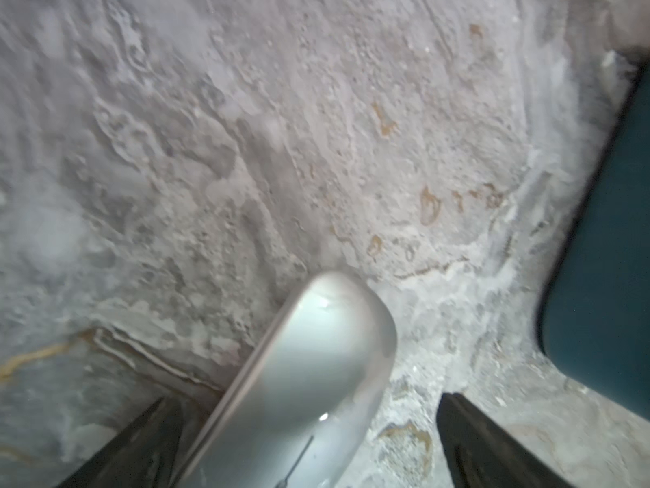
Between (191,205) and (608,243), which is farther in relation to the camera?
(608,243)

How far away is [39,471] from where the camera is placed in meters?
0.076

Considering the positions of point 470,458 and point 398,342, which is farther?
point 398,342

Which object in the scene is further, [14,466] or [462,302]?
[462,302]

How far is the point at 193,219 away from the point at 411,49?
105 mm

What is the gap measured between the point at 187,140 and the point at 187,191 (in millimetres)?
15

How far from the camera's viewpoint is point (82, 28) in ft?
0.230

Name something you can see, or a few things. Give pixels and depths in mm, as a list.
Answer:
- silver mouse (306, 371): 95 mm

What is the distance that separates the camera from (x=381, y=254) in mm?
121

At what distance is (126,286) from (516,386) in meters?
0.221

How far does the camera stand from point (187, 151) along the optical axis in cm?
8.4

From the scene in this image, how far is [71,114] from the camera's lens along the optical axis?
7.1 cm

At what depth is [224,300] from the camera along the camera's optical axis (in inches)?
3.71

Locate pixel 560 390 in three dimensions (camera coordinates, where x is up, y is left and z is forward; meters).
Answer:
(-0.099, -0.169, 0.205)

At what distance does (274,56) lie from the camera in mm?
92

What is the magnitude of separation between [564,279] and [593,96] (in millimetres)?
101

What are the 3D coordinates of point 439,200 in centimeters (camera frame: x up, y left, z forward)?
(1.9, -5.3, 13.1)

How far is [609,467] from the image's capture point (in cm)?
27.0
